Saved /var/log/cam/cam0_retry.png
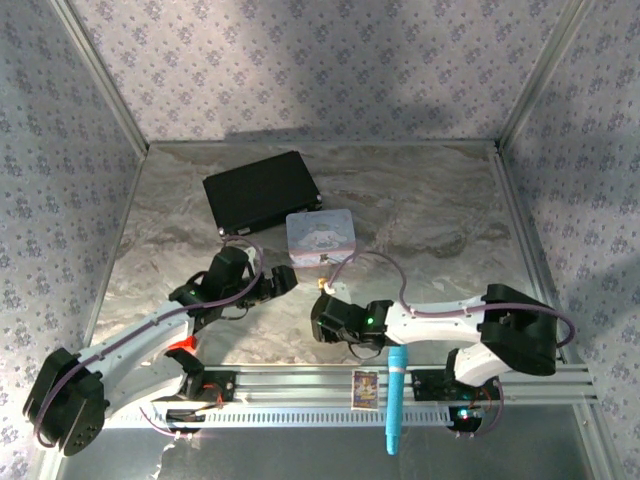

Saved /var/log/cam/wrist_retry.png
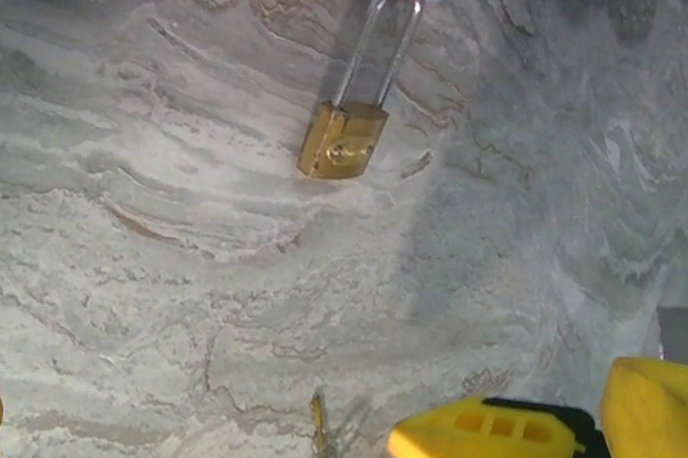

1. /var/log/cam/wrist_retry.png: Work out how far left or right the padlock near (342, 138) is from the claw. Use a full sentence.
The TCP must translate sideways to align with the padlock near (342, 138), by 1.6 centimetres right.
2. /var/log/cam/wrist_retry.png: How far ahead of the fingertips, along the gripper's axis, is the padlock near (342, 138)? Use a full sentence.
The approach-axis offset between the TCP and the padlock near (342, 138) is 12.2 centimetres.
